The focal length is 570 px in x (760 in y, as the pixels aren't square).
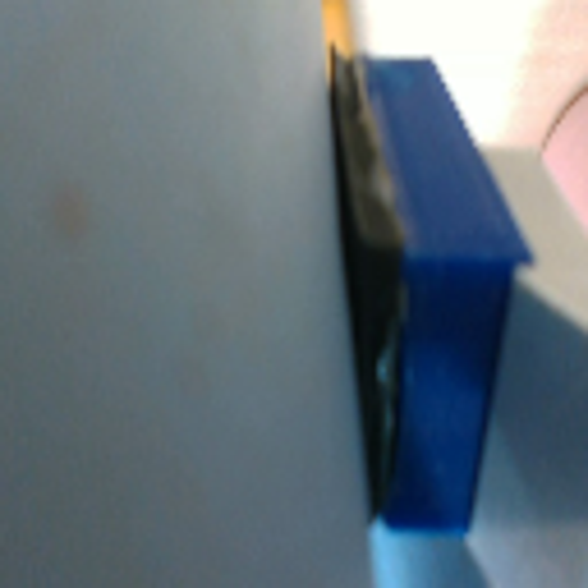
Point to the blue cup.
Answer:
[443, 300]

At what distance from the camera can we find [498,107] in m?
0.247

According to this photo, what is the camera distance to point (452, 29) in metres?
0.230

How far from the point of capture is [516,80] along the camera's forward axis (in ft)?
0.789

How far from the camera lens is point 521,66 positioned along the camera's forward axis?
0.237 metres
